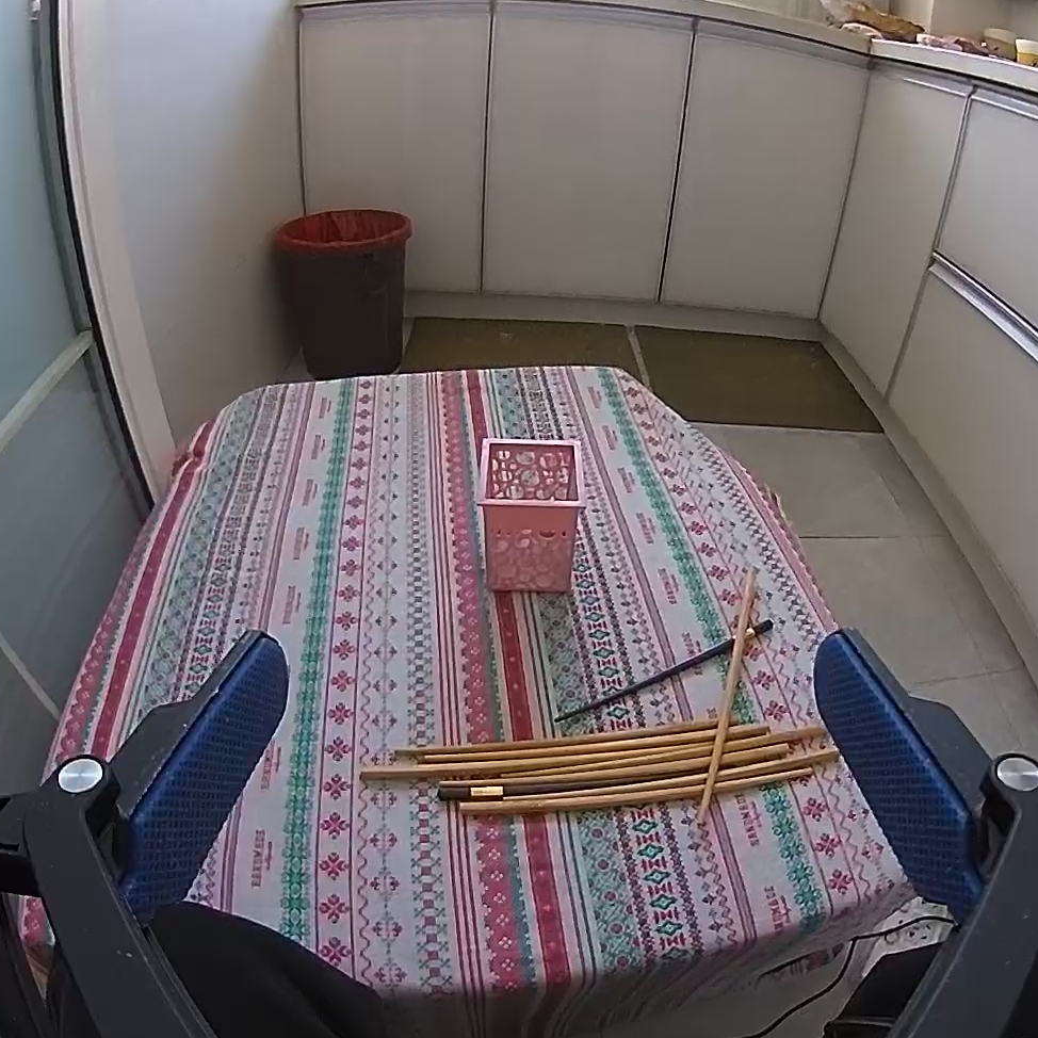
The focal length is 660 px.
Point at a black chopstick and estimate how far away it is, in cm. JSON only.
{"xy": [764, 628], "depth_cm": 50.1}
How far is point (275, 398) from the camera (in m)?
0.726
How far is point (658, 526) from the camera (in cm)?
59.7
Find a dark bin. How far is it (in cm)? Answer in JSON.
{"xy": [338, 262], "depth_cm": 109.2}
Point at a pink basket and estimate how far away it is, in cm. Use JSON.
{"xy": [528, 479], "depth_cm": 53.2}
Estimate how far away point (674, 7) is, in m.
1.056
